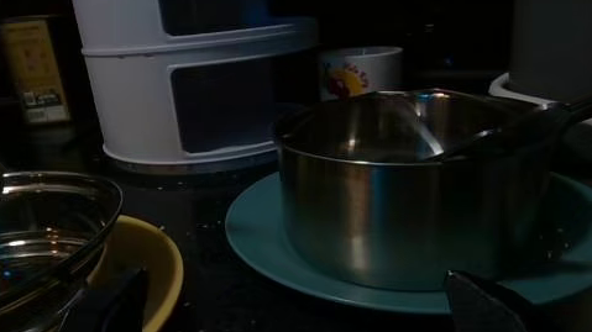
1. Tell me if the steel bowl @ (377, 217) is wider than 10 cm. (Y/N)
Y
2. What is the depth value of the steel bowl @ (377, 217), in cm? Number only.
23.1
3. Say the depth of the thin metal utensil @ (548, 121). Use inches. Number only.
8.9
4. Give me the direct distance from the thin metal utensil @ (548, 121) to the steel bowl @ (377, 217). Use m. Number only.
0.089
